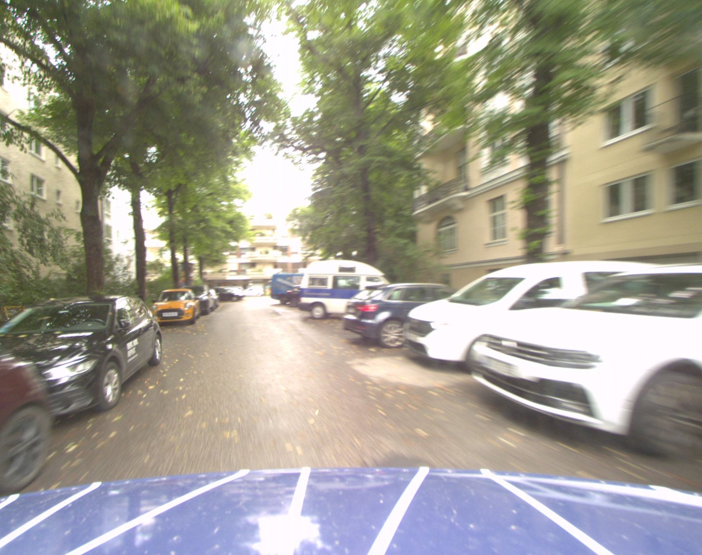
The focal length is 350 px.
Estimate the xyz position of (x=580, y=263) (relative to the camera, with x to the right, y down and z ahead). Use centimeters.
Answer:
(889, -51, 1526)

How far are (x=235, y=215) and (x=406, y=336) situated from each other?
3161 centimetres

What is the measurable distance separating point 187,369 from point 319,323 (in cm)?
761

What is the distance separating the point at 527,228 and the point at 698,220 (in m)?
5.90

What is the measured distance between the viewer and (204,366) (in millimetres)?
6895

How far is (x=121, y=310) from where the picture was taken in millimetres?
5350

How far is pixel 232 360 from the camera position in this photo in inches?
289

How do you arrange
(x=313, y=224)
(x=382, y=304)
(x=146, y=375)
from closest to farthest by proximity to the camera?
(x=146, y=375) < (x=382, y=304) < (x=313, y=224)

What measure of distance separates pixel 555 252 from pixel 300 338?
1243 cm

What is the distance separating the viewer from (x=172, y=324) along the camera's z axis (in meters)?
12.3

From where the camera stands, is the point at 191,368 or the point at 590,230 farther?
the point at 590,230

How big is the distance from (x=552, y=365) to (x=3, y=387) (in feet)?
15.1

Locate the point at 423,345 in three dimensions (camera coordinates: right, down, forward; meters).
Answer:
(1.14, 1.15, 6.00)

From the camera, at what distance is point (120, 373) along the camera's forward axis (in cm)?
448

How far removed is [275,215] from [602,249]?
47655 millimetres

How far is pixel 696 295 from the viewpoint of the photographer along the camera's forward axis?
381cm

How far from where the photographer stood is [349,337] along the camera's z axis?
27.1 feet

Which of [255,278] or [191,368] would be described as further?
[255,278]

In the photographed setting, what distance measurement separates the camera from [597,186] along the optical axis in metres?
14.7

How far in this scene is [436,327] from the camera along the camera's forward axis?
582 cm

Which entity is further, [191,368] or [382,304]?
[382,304]

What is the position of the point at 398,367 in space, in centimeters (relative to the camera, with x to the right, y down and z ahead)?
(83, 172, 675)

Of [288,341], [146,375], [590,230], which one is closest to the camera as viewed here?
[146,375]
